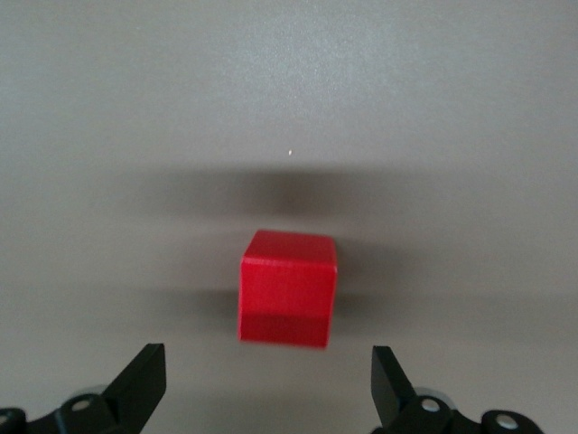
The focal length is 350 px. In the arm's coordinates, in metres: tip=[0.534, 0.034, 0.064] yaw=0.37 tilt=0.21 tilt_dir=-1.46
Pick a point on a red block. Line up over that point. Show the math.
Red block: at (287, 268)
Spot straight below the gripper: (274, 324)
Gap right in the picture: about 0.008 m
Gap up in the picture: about 0.031 m
Picture right, in the arm's axes = (cos(yaw), sin(yaw)) = (cos(0.37), sin(0.37)) = (0.932, 0.362)
Picture up, in the arm's axes = (-sin(yaw), cos(yaw)) = (-0.362, 0.932)
Move = gap right * picture right + gap up * picture up = 0.008 * (0.932, 0.362) + 0.031 * (-0.362, 0.932) = (-0.004, 0.032) m
Target = tip + move = (0.534, 0.034) + (-0.004, 0.032) = (0.530, 0.066) m
Length of the move = sqrt((-0.004)^2 + 0.032^2) = 0.032 m
Lined up already (within 0.02 m)? 0.032 >= 0.02, so no
